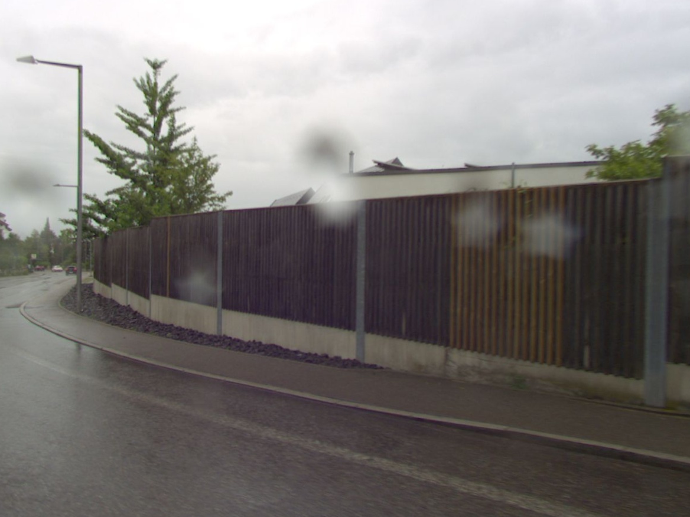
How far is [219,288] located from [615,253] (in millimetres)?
7529

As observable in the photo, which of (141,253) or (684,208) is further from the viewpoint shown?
(141,253)

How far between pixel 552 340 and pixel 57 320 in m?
16.1

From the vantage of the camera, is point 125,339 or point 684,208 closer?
point 684,208

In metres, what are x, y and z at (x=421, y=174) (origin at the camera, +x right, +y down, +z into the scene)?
(2.27, -2.49, 18.46)

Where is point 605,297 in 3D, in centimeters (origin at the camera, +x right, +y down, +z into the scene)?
(269, 39, 666)

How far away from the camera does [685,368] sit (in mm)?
6214

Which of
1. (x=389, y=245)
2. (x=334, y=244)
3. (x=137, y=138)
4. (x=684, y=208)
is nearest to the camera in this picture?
(x=684, y=208)

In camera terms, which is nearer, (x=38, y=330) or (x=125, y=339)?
(x=125, y=339)

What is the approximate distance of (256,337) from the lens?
35.9 ft

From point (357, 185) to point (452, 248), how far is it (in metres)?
11.5

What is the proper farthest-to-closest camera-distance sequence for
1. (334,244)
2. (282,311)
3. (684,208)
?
1. (282,311)
2. (334,244)
3. (684,208)

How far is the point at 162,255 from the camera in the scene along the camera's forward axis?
14.2 metres

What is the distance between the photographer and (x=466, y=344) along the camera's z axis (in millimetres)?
7820

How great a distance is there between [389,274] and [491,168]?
33.2ft

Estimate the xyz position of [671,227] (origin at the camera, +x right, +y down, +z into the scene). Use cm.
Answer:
(314, -30, 627)

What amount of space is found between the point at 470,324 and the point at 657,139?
3.62 m

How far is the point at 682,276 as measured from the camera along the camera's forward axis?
6.21 m

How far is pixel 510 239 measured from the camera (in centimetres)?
740

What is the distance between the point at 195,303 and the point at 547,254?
8.02 metres

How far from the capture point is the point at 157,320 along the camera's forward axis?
47.5 ft

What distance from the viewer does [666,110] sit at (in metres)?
8.19

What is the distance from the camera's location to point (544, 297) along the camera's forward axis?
715 cm
